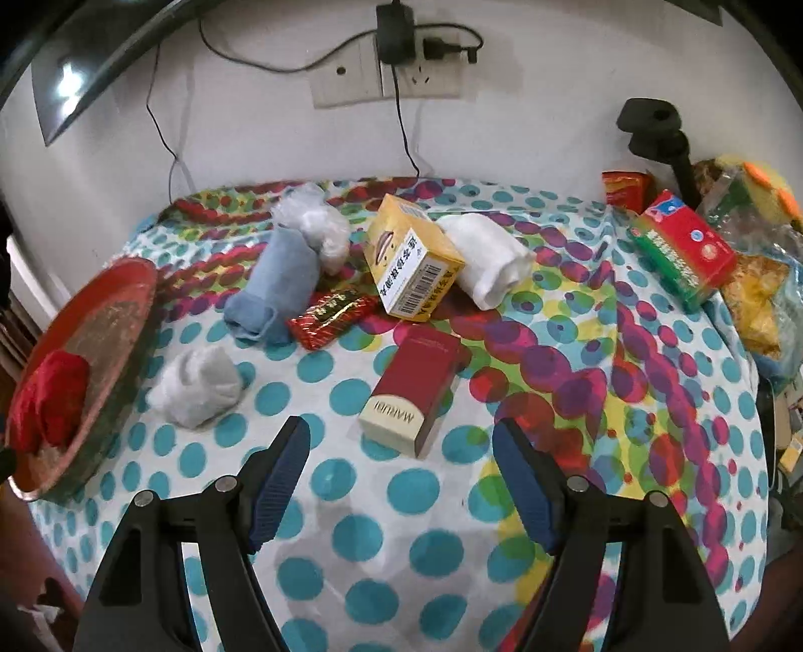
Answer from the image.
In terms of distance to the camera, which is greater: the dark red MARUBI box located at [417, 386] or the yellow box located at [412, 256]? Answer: the yellow box
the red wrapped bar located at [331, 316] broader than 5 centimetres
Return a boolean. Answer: false
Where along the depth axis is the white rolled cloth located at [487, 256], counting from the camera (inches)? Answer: about 7.2 inches
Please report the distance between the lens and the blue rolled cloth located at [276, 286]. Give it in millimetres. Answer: about 194 millimetres
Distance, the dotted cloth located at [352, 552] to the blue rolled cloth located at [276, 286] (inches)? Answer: about 6.6 inches
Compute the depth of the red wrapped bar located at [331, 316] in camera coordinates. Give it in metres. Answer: about 0.195 metres
